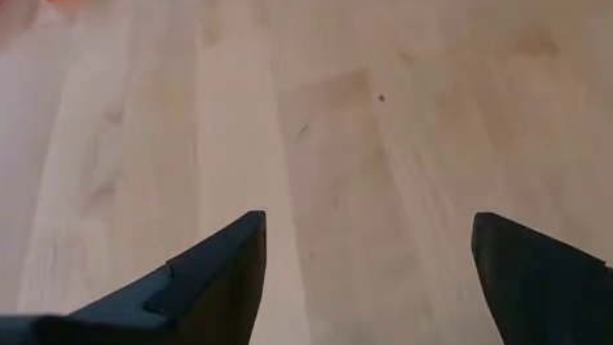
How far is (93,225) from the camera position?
22.0cm

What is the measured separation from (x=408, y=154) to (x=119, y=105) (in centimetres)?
17.3

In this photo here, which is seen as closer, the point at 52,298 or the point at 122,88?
the point at 52,298

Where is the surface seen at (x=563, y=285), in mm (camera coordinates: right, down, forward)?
(43, 19, 68)

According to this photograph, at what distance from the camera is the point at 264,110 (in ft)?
0.736

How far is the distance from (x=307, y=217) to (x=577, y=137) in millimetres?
121

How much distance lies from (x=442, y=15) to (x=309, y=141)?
10.2 centimetres

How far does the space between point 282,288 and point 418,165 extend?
7.9 cm

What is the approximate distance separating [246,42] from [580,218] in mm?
195

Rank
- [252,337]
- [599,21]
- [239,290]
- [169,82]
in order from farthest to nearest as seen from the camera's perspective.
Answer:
[169,82] → [599,21] → [252,337] → [239,290]

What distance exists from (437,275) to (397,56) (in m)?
0.114

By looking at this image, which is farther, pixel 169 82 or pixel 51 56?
pixel 51 56

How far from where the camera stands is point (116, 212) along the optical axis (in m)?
0.219

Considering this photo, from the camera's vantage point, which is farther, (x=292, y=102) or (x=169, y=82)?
(x=169, y=82)

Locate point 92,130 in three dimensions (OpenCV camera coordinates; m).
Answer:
(-0.124, -0.025, 0.252)

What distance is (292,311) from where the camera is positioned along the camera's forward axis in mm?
172

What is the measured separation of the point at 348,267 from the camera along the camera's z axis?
0.174m

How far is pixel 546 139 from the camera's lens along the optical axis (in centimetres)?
17.5

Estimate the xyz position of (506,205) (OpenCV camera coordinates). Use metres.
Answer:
(0.082, 0.014, 0.168)

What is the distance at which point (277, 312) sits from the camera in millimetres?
174

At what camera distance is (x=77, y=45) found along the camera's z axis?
0.968ft

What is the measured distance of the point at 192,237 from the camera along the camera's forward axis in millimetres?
201

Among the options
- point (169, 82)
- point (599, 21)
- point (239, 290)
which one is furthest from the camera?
point (169, 82)
